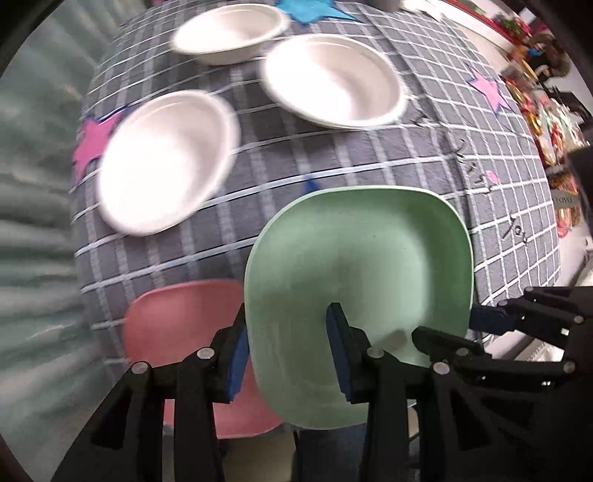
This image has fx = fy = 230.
how far apart the surface at [129, 190] and the surface at [223, 296]
Report lengths in cm.
13.3
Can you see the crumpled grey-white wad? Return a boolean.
False
Find the distance between the green plate seen at [355, 267] and the surface at [142, 273]. Report lengths in cm.
16.9
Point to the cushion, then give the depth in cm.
No cushion in this image.
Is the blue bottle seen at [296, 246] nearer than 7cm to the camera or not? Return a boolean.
Not in frame.
How long would a straight line from the surface at [128, 299] to the surface at [235, 111] be (cm)?
19.5
